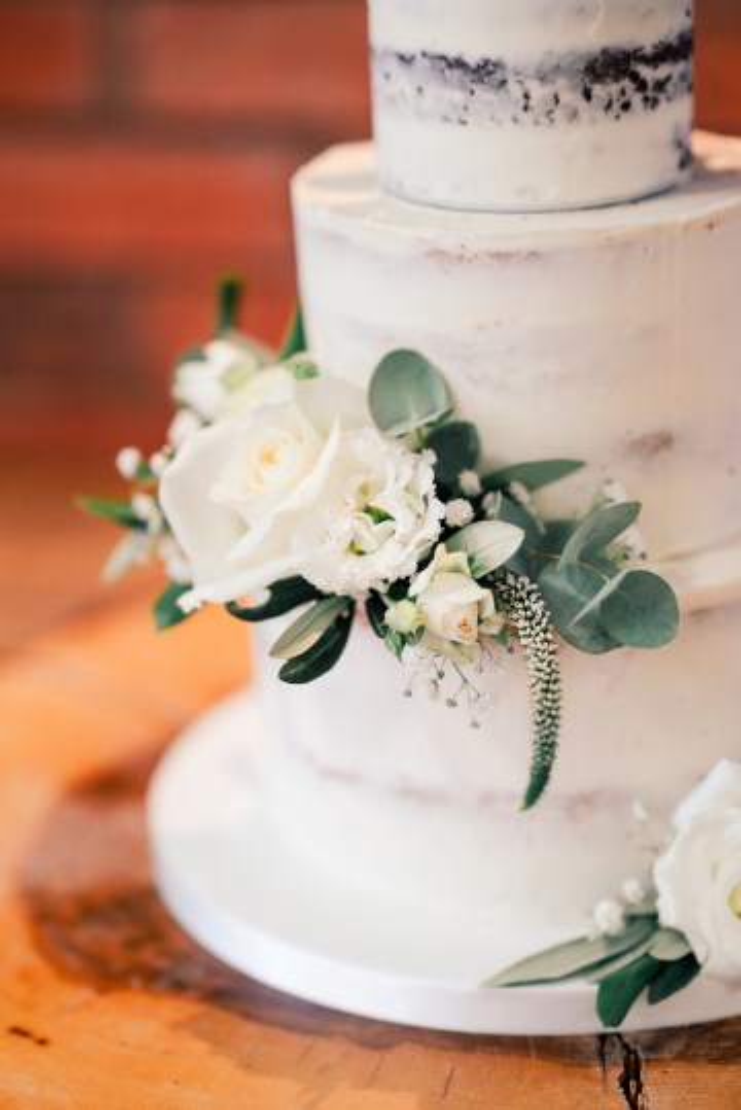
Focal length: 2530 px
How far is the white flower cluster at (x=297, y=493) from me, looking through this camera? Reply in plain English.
In this image, the depth of the white flower cluster at (x=297, y=493) is roughly 75.2 cm.
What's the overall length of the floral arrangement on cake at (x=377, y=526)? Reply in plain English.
The span of the floral arrangement on cake at (x=377, y=526) along its longest direction is 17.4 cm.
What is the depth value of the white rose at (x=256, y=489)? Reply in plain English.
The white rose at (x=256, y=489) has a depth from the camera of 76.5 cm.
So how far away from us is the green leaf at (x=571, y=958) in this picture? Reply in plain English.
Along the camera's viewing axis, the green leaf at (x=571, y=958) is 79.2 cm out.
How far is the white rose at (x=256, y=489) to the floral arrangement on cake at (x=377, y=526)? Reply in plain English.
The floral arrangement on cake at (x=377, y=526) lies at a distance from the white rose at (x=256, y=489) of about 4.2 cm.
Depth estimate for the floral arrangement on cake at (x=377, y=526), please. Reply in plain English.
Relative to the camera, the floral arrangement on cake at (x=377, y=526) sits at a depth of 75.0 cm.
